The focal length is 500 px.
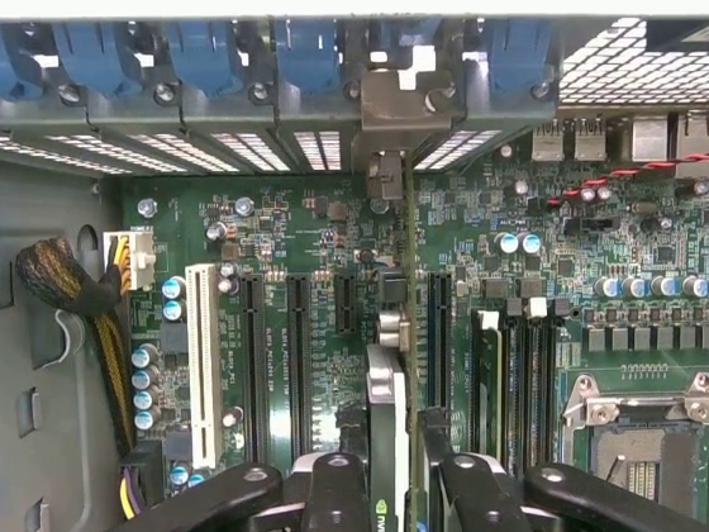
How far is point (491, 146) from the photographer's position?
0.147 metres

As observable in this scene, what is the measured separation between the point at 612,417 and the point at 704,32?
0.614ft

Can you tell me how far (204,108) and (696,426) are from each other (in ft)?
0.813

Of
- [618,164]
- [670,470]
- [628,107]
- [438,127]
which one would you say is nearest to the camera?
[438,127]

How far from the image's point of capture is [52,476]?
0.574 ft

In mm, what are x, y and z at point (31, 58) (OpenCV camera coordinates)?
(-65, -42, 100)

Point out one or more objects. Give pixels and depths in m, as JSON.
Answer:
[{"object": "empty CPU socket", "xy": [637, 433], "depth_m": 0.225}, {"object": "green motherboard", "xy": [303, 242], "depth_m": 0.218}, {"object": "gpu", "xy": [388, 386], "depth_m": 0.150}]

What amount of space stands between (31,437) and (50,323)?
37mm

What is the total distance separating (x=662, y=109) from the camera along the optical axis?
7.20 inches

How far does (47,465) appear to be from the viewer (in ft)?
0.567

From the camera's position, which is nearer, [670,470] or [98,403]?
[98,403]

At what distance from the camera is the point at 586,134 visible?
20.1 cm

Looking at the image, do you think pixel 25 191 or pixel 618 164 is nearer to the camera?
pixel 25 191

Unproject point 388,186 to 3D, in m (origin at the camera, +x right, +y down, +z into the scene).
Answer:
(0.011, -0.025, 0.155)

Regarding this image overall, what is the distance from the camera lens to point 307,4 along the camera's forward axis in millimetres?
66

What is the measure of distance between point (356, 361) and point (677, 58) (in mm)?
160

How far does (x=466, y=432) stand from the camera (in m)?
0.225

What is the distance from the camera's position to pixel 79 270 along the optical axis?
6.07 inches
